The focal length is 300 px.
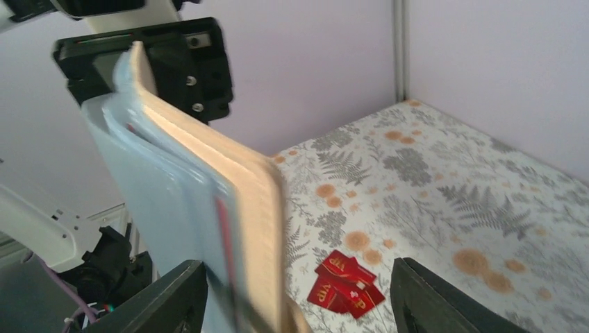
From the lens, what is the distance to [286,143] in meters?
0.828

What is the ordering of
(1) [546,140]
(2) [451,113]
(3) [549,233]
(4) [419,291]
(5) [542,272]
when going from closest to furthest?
(4) [419,291] → (5) [542,272] → (3) [549,233] → (1) [546,140] → (2) [451,113]

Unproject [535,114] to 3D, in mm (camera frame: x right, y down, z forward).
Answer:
(440, -100, 540)

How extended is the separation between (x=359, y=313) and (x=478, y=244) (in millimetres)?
216

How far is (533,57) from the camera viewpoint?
505mm

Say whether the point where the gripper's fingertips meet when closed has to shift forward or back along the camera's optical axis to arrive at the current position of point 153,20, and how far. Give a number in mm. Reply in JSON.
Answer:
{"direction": "forward", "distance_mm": 90}

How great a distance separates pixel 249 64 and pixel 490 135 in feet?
1.830

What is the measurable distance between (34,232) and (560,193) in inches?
30.80

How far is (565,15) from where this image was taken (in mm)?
439

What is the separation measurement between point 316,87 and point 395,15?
261 millimetres

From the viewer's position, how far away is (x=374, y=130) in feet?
2.503

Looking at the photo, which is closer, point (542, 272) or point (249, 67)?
point (542, 272)

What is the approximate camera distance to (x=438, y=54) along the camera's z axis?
694mm

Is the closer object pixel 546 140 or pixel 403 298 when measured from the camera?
pixel 403 298

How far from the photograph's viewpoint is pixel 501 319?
5.6 cm

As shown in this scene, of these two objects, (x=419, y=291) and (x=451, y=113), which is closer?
(x=419, y=291)

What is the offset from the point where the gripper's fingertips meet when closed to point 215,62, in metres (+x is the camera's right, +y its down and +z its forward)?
(-0.057, -0.107, 0.109)

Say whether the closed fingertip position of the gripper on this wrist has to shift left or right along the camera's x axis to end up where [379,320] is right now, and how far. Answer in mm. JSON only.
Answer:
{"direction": "right", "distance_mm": 113}

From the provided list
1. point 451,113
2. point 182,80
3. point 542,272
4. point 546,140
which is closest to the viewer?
point 182,80

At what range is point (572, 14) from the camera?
17.00 inches

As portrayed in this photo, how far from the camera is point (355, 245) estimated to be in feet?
1.669

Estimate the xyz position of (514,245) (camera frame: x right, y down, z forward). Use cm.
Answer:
(32.9, 11.6, 44.4)

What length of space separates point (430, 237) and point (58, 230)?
0.539m

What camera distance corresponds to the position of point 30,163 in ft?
2.057

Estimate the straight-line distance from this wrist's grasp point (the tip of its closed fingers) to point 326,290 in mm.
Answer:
392

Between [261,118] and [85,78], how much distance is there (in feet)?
1.942

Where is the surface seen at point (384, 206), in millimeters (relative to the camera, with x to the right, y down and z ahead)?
(167, 70, 562)
